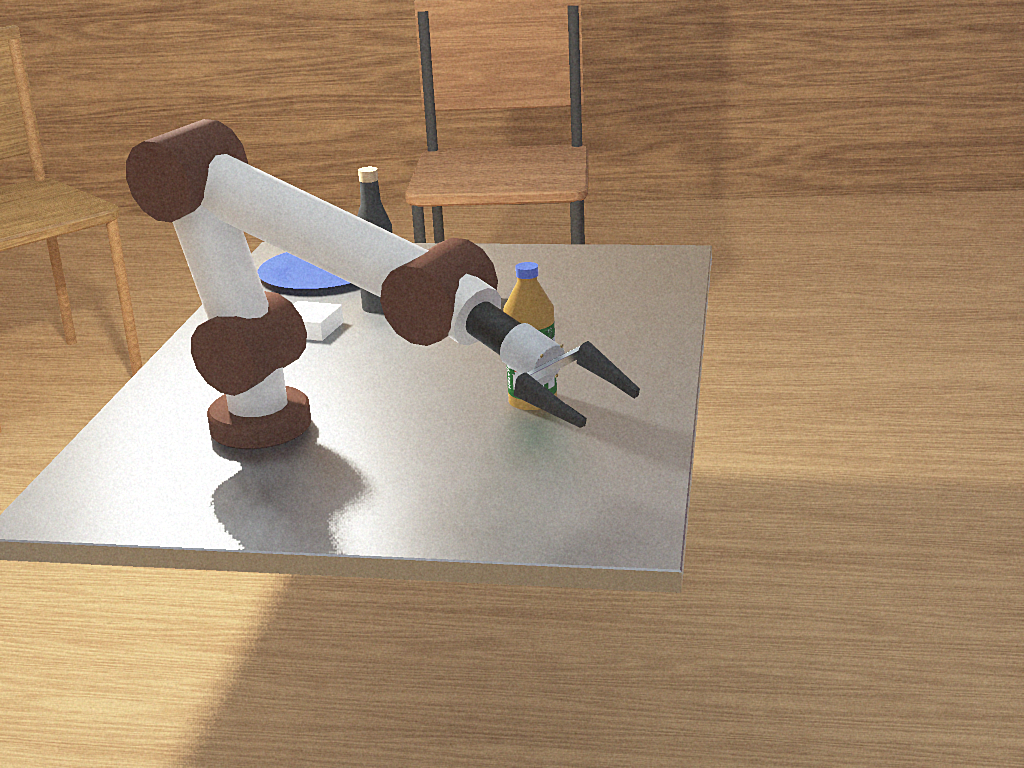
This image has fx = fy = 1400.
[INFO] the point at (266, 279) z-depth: 2.40 meters
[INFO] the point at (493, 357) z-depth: 2.08 meters
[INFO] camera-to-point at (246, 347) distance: 1.78 meters
